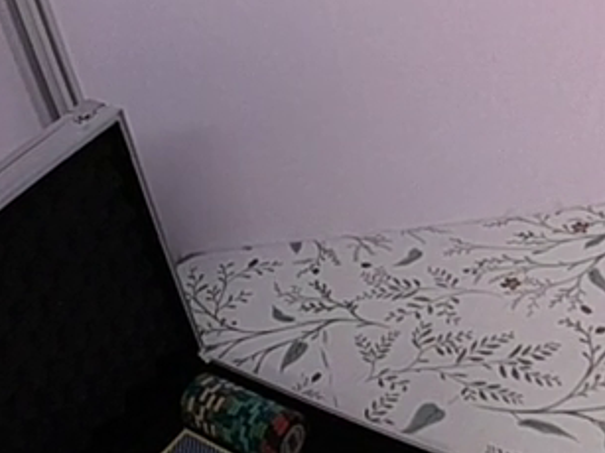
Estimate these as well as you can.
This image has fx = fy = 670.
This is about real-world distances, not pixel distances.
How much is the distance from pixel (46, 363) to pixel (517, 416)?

about 29.7 cm

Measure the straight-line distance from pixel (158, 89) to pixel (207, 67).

about 4.7 cm

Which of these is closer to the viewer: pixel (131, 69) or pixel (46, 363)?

pixel (46, 363)

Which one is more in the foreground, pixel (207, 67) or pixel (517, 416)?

pixel (517, 416)

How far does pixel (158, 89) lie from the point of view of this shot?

about 53.3 cm

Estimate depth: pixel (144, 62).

about 51.9 cm

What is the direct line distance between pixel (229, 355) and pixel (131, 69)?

about 24.3 cm

